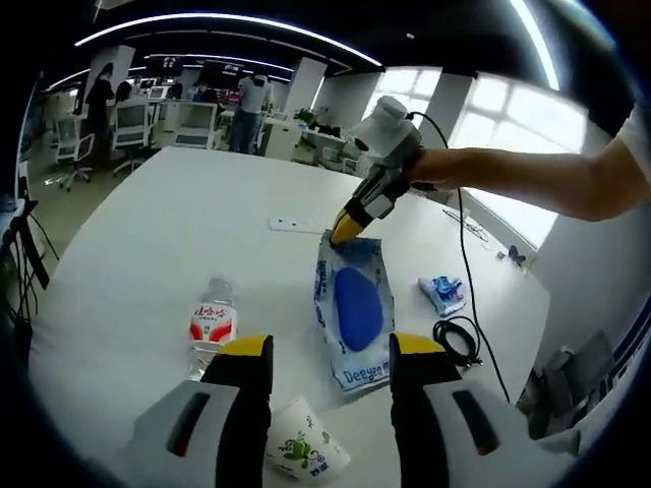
### What's the depth to the soft blue-and-white plastic wipes pack near (x=351, y=315) (centimetres)?
Around 25.4 centimeters.

### From the camera's point of view, which is nearer: the red label near (x=211, y=327) or point (x=351, y=387)?
The red label near (x=211, y=327) is nearer the lens.

### What depth does the camera see point (x=225, y=97) at (centimetres)?
About 227.2 centimeters from the camera.

